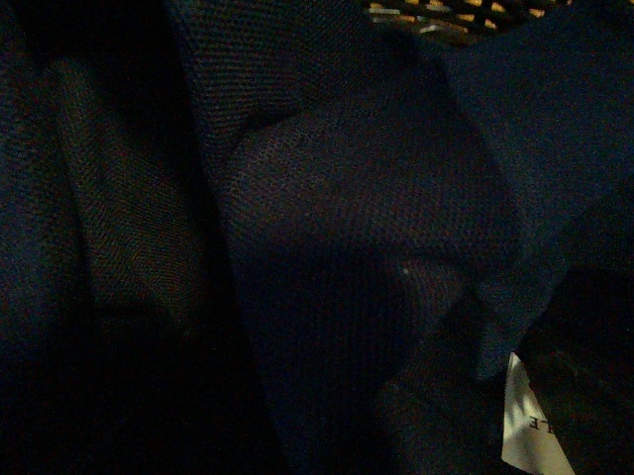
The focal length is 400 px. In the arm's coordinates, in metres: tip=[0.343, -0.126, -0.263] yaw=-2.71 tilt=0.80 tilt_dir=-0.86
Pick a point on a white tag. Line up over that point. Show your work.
White tag: pixel (530, 427)
Spot straight below the gripper: (348, 330)
Offset right in the image ~ 0.043 m
Offset up in the image ~ -0.022 m
Image right, in the arm's axes = (cos(yaw), sin(yaw)) = (cos(-2.71), sin(-2.71)) = (-0.908, -0.418)
Image up, in the arm's axes = (-sin(yaw), cos(yaw)) = (0.418, -0.908)
Move = offset right * image right + offset up * image up = 0.043 * (-0.908, -0.418) + (-0.022) * (0.418, -0.908) = (-0.048, 0.002) m
Goal = tip + move = (0.343, -0.126) + (-0.048, 0.002) = (0.295, -0.124) m
Length of the move = sqrt((-0.048)**2 + 0.002**2) = 0.048 m
Already lined up (within 0.02 m)? 0.048 >= 0.02, so no
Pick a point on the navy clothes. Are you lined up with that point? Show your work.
Navy clothes: pixel (327, 228)
Spot straight below the gripper: (348, 330)
Offset right in the image ~ 0.007 m, ignoring height (the point only appears left of the landing spot because of the viewpoint)
Offset up in the image ~ 0.015 m
Image right, in the arm's axes = (cos(yaw), sin(yaw)) = (cos(-2.71), sin(-2.71)) = (-0.908, -0.418)
Image up, in the arm's axes = (-sin(yaw), cos(yaw)) = (0.418, -0.908)
Move = offset right * image right + offset up * image up = 0.007 * (-0.908, -0.418) + 0.015 * (0.418, -0.908) = (0.000, -0.017) m
Goal = tip + move = (0.343, -0.126) + (0.000, -0.017) = (0.343, -0.143) m
Length of the move = sqrt(0.000**2 + (-0.017)**2) = 0.017 m
Lined up (within 0.02 m)? 0.017 < 0.02, so yes
